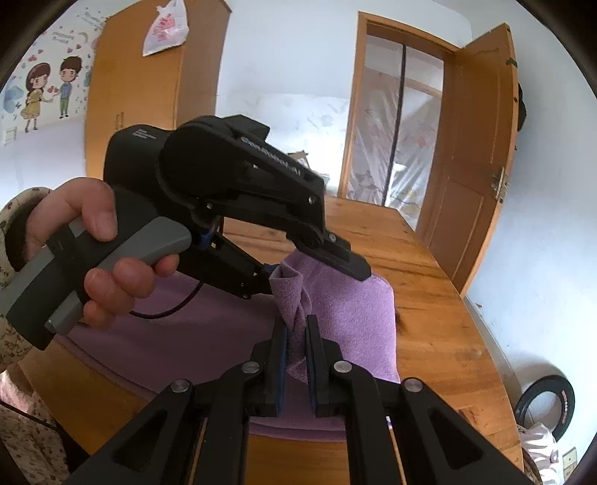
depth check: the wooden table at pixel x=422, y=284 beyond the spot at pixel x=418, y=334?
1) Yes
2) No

1)

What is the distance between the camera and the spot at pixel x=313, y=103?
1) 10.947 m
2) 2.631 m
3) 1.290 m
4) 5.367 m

3)

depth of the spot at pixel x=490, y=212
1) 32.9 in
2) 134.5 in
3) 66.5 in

1)

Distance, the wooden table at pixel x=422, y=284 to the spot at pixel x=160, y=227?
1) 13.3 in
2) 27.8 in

1)

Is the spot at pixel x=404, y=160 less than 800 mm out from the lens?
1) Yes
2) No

2)

